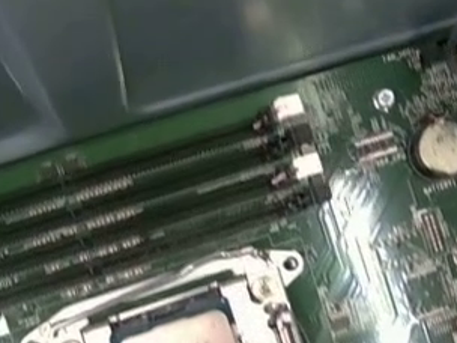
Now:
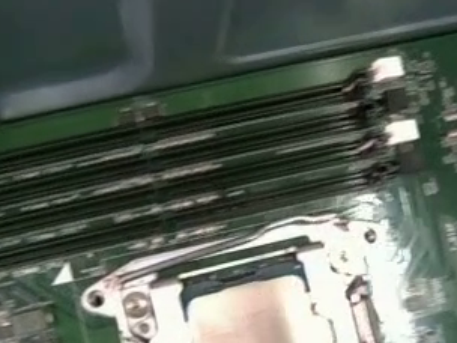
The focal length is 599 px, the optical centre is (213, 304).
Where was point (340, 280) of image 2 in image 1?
[263, 309]
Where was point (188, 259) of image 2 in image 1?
[117, 302]
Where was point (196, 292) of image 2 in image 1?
[126, 333]
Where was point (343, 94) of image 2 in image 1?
[253, 130]
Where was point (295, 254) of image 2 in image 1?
[219, 289]
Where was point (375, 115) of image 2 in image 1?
[282, 150]
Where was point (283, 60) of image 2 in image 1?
[193, 104]
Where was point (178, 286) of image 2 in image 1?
[108, 329]
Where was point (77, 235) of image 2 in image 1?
[10, 289]
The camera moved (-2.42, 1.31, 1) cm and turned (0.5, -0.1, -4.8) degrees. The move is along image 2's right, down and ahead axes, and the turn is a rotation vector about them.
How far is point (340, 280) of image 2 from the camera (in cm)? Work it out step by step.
Same point in image 1: (263, 309)
Lens distortion: small
Corrected for the turn = (263, 309) rotated by (-0.5, 0.1, 4.8) degrees = (263, 318)
Shift in x = 263 − 340 = -77 px
Pixels from centre = 263 − 213 = 50 px
Depth = (focal length × move right − pixels from centre × move ahead) ÷ shift = (599 × (-2.42) − 50 × 1) ÷ (-77) = (-1449.58 − 50) ÷ (-77) = -1499.58 ÷ (-77) = 19.5 cm
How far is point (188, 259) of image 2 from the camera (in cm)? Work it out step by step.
Same point in image 1: (117, 302)
Lens distortion: small
Corrected for the turn = (117, 302) rotated by (-0.5, 0.1, 4.8) degrees = (118, 299)
Shift in x = 118 − 188 = -70 px
Pixels from centre = 118 − 213 = -95 px
Depth = (focal length × move right − pixels from centre × move ahead) ÷ shift = (599 × (-2.42) − (-95) × 1) ÷ (-70) = (-1449.58 − (-95)) ÷ (-70) = -1354.58 ÷ (-70) = 19.4 cm
